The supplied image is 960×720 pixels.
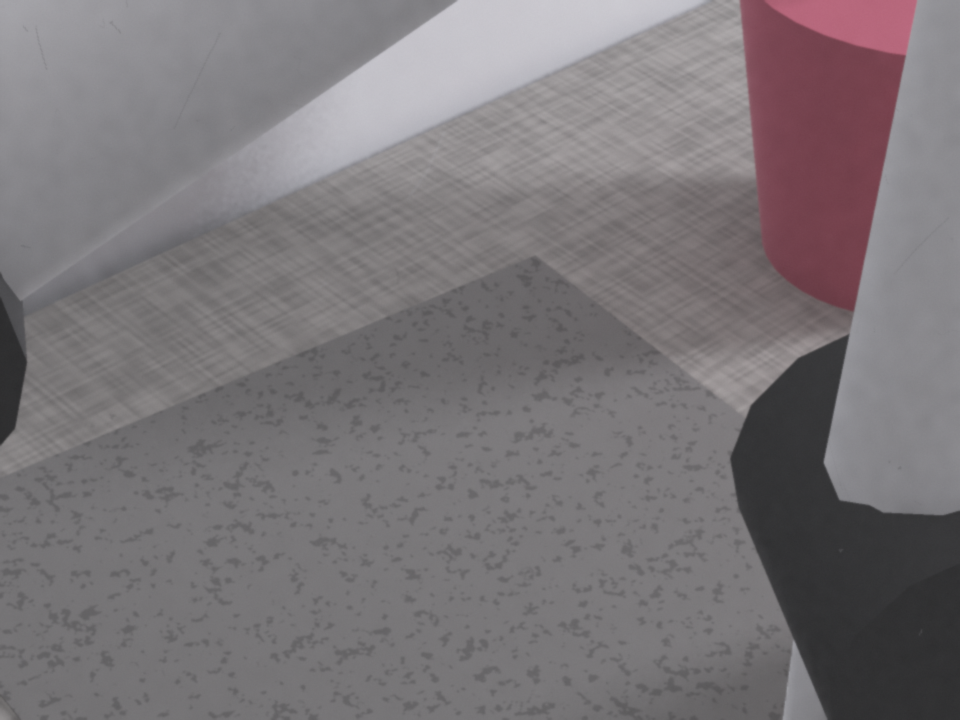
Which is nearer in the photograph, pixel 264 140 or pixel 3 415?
pixel 3 415

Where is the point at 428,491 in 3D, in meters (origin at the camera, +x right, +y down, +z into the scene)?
(-0.017, 0.043, 0.790)

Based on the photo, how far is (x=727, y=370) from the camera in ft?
2.772

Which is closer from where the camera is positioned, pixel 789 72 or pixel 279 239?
pixel 789 72

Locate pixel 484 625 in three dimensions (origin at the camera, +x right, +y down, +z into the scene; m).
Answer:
(0.001, 0.081, 0.741)

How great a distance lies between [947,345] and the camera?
470 millimetres

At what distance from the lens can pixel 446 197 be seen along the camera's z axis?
0.927m

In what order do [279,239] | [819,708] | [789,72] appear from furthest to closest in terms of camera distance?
[279,239], [789,72], [819,708]

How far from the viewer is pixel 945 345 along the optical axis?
0.471 metres

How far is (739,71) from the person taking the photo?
1.005 meters

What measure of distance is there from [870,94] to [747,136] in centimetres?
16.5

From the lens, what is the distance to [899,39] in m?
0.793

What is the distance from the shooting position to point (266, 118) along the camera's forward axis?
1.422ft

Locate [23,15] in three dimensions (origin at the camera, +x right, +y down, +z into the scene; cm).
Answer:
(-7.9, -6.0, 42.4)

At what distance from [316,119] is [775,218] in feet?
0.595

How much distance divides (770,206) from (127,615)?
283mm

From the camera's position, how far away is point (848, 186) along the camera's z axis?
83.3cm

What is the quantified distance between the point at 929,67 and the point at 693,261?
1.473ft

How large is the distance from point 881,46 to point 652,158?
0.175 meters

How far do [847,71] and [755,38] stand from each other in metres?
0.044

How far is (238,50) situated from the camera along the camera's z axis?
1.365ft

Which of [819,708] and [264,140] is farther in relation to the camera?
[264,140]

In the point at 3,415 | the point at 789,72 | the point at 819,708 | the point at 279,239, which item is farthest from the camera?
the point at 279,239
